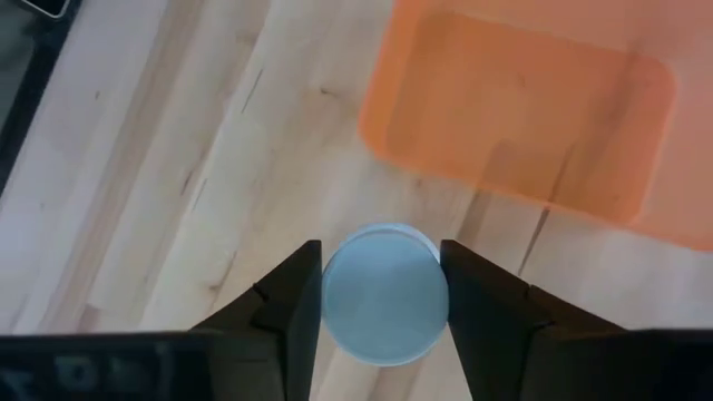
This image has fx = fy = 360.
which is deeper the spot at (38, 209) or the round cap at (384, 292)
the spot at (38, 209)
Is the camera more than 0.33 metres away from the spot at (320, 90)? Answer yes or no.
no
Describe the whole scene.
A dark two-fingered gripper holds a round, pale blue object above a light wooden surface with visible grain and knots. A translucent orange container sits at the upper right, and part of a dark object shows in the upper left corner.
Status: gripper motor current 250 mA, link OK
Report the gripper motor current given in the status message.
The gripper motor current is 250 mA.
For this image, determine the depth of the spot at (139, 242).
0.25 metres
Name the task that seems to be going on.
Gripping a round object
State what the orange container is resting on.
The orange container is on the light wooden surface.
